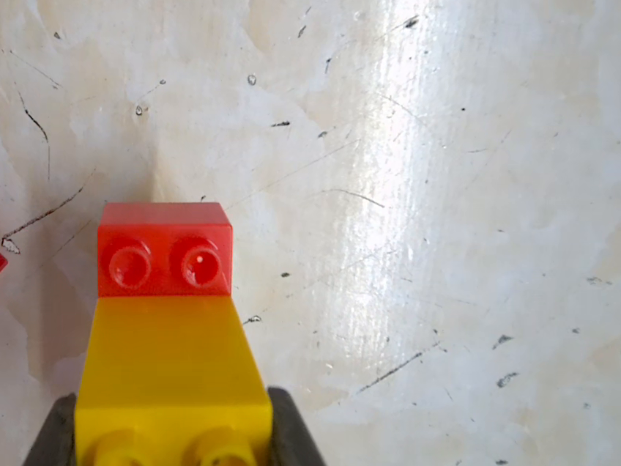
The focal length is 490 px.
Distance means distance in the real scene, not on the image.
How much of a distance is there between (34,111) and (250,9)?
3.14 inches

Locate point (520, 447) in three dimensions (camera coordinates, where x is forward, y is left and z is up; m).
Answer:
(0.226, -0.071, -0.071)

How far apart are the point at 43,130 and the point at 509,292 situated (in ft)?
0.564

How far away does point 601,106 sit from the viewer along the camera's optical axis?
0.195 metres

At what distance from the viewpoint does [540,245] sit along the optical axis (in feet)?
0.670

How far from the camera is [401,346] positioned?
8.00 inches

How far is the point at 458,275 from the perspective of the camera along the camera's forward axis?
200mm

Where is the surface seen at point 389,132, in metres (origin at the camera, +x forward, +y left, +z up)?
(0.179, -0.025, 0.033)

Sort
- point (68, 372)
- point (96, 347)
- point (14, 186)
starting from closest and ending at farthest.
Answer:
point (96, 347)
point (14, 186)
point (68, 372)

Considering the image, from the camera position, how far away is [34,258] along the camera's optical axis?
16.0 cm

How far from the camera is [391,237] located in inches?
7.49

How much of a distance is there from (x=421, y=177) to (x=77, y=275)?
0.124 m

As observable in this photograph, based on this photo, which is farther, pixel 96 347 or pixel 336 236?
pixel 336 236

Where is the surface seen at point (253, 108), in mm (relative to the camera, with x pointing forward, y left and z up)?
(165, 19, 39)

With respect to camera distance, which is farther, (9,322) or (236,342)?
(9,322)

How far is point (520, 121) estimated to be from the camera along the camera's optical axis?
189 millimetres

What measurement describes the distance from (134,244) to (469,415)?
0.511ft

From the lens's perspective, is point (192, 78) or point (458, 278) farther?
point (458, 278)

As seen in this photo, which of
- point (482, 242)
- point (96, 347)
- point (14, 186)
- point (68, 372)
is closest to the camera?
point (96, 347)

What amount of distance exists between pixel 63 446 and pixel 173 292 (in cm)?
3.9

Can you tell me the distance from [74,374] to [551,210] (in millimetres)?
177

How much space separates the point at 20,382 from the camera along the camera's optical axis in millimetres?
172

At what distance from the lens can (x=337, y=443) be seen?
8.21 inches
